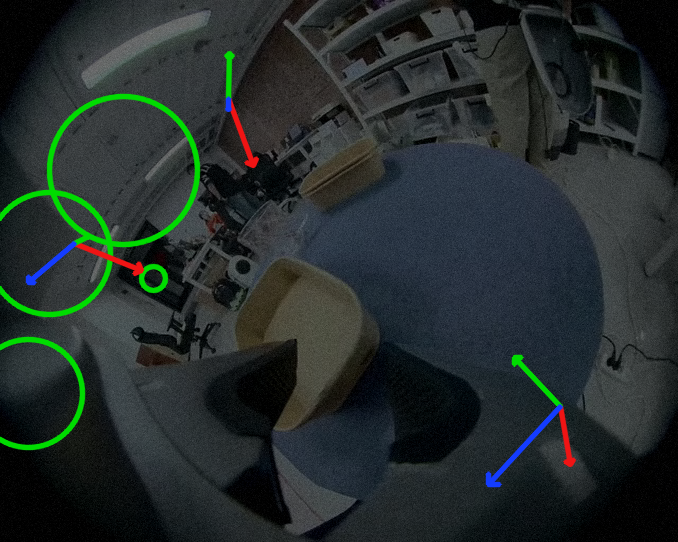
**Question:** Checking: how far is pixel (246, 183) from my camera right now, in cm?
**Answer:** 292.3 cm

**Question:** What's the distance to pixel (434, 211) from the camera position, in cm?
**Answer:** 15.1 cm

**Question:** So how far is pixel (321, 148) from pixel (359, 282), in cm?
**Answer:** 223.0 cm

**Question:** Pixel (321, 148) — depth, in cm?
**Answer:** 176.7 cm

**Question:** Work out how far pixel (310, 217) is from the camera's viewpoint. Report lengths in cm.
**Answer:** 32.4 cm

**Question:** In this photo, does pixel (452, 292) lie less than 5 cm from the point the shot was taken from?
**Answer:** no

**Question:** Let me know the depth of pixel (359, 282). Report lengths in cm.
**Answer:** 16.1 cm

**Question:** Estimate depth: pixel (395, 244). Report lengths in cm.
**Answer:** 16.0 cm

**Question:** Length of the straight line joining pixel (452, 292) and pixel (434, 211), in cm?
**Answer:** 9.4 cm

